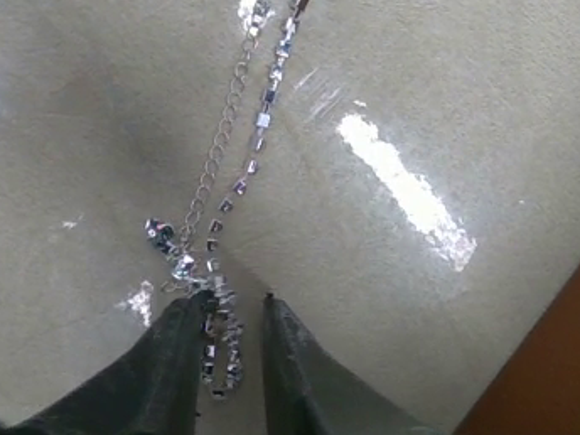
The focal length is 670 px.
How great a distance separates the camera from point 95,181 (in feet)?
0.482

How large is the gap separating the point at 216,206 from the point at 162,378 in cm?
6.1

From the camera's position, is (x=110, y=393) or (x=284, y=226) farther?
(x=284, y=226)

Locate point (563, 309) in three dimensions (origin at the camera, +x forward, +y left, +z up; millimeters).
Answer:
(150, -60, -20)

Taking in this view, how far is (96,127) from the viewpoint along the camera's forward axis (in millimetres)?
146

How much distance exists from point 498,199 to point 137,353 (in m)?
0.090

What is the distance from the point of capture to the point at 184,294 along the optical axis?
15.1cm

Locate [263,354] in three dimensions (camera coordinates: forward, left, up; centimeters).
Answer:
(14.7, 0.6, -3.1)

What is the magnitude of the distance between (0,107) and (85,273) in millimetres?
42

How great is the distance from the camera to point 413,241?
153 mm

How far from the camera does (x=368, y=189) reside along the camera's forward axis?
151 mm

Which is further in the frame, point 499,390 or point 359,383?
point 499,390

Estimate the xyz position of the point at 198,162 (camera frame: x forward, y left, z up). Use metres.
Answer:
(0.148, 0.021, 0.012)

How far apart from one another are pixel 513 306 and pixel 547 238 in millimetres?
17

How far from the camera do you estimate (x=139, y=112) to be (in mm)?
146

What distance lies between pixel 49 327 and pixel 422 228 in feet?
0.291

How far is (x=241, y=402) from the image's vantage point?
154 millimetres

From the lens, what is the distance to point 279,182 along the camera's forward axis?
150 mm

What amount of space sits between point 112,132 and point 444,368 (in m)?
0.093

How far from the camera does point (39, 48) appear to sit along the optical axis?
0.143 metres

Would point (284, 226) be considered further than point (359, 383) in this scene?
Yes
